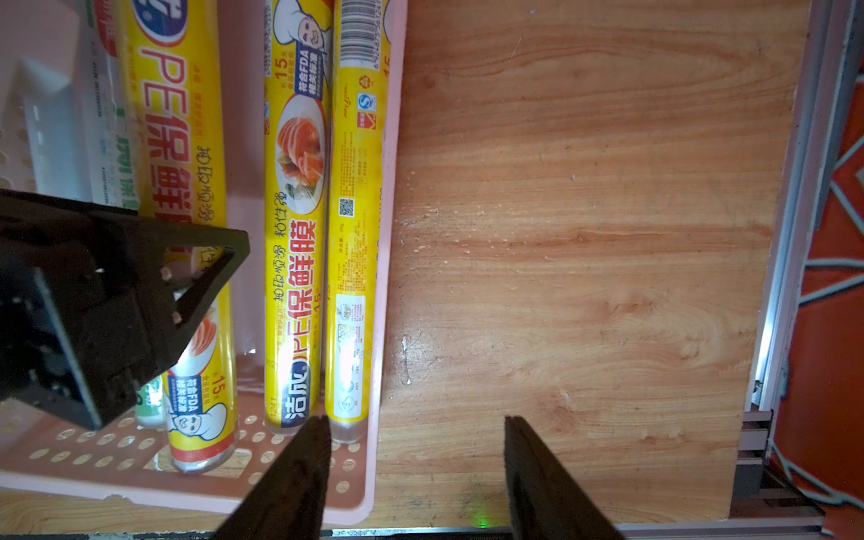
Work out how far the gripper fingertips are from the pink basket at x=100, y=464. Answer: 0.259m
